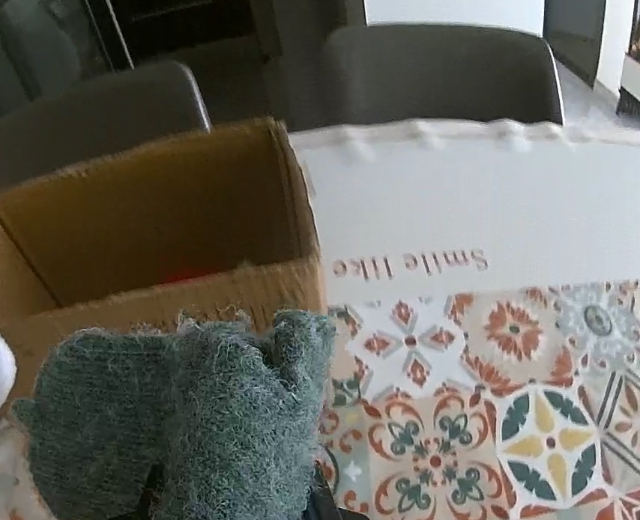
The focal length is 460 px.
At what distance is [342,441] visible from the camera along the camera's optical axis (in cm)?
29.7

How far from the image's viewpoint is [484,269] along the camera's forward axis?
404 mm

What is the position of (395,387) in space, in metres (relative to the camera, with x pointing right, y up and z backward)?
(0.057, -0.090, -0.326)

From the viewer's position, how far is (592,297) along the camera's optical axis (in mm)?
377

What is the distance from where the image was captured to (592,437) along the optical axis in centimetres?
28.4

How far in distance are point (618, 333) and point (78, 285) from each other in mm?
481

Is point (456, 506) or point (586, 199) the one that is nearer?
point (456, 506)

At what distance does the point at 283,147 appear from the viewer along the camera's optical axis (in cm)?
29.4

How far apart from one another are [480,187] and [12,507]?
1.789ft

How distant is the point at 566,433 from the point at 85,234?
1.304ft

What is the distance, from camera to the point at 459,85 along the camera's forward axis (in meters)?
0.618

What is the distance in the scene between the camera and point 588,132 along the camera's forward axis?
1.930 ft

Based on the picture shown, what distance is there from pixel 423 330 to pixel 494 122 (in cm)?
41.7

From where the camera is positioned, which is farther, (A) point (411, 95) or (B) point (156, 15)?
(B) point (156, 15)

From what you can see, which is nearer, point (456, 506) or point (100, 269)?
point (456, 506)

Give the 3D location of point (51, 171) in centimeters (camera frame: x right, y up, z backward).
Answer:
(-37.6, 14.6, -58.2)

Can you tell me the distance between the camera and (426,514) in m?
0.257
